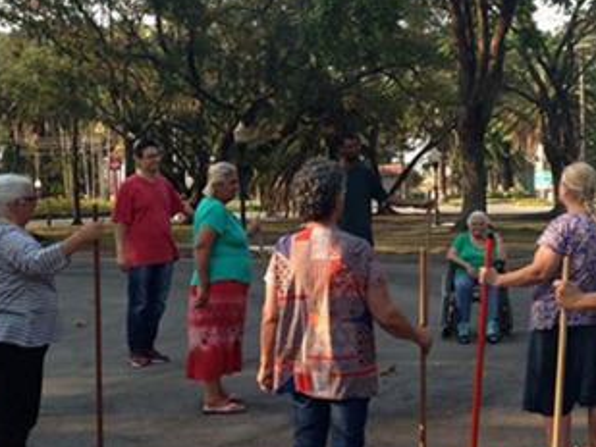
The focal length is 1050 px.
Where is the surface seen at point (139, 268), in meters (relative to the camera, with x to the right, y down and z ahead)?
(-1.36, 0.39, 9.31)

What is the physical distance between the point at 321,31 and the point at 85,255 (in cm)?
845

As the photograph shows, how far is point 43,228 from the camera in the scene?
47375 millimetres

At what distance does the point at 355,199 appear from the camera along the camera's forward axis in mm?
8265

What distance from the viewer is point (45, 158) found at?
78535 mm

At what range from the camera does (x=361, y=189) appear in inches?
324

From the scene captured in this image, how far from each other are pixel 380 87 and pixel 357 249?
129 feet

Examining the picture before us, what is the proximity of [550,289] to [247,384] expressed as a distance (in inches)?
144

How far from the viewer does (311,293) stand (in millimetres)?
4513

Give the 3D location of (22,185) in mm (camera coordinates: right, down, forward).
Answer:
(-1400, -191, 5546)

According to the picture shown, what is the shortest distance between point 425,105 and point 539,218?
7136 millimetres

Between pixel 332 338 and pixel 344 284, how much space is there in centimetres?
24

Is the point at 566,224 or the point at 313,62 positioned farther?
the point at 313,62

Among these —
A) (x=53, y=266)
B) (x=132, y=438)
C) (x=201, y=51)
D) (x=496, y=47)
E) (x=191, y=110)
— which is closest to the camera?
(x=53, y=266)

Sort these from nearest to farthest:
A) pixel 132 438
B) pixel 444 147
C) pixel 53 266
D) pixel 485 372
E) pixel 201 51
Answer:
pixel 53 266
pixel 132 438
pixel 485 372
pixel 201 51
pixel 444 147

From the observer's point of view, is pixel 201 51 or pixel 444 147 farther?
pixel 444 147

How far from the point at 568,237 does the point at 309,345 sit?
173 cm

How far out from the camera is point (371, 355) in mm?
4553

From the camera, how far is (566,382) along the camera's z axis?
574cm

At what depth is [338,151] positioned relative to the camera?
7.80 meters

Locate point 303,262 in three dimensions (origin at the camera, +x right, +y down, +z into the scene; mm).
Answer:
(26, 170, 4526)

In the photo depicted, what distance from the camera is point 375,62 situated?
34.1 m

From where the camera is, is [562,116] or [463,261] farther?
[562,116]
